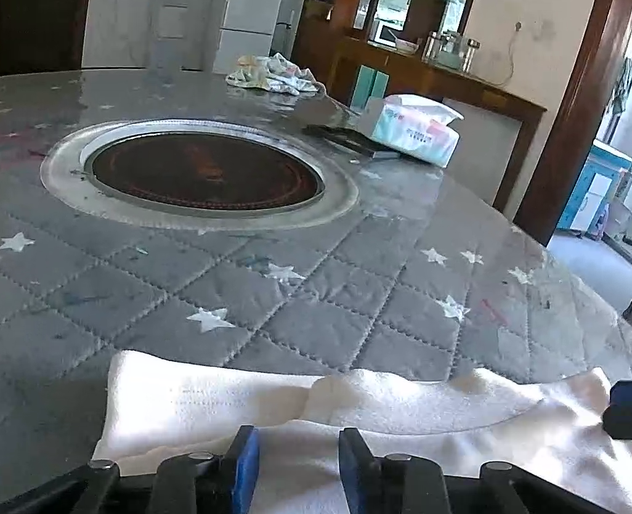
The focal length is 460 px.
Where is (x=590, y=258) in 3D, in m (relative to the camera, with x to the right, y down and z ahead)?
(1.793, -0.052, 2.624)

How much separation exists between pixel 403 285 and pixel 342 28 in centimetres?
402.8

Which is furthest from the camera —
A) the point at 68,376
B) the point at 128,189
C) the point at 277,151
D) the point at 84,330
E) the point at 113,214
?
the point at 277,151

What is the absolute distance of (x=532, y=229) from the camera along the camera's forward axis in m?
2.182

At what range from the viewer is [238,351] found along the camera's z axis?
0.220m

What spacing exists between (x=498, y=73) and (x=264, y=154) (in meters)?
2.162

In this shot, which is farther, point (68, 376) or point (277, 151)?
point (277, 151)

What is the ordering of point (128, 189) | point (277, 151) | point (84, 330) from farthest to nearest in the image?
point (277, 151) → point (128, 189) → point (84, 330)

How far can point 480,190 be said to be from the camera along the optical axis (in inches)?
93.50

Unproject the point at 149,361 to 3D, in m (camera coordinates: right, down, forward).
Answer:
(-0.066, 0.040, 0.170)

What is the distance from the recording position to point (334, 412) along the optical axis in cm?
16.9

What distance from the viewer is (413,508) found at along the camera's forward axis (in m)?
0.073

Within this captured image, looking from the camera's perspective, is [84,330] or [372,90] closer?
[84,330]

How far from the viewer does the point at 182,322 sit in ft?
0.748

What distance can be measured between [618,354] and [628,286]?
9.067 ft

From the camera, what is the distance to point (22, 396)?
0.160m

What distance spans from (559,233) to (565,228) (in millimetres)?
85

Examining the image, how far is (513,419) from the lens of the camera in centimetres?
18.6

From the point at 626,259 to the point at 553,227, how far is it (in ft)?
4.338

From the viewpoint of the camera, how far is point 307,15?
4017mm

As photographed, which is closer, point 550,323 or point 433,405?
point 433,405

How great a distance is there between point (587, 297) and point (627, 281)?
278.5cm

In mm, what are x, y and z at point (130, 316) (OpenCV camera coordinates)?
(-96, 29, 222)
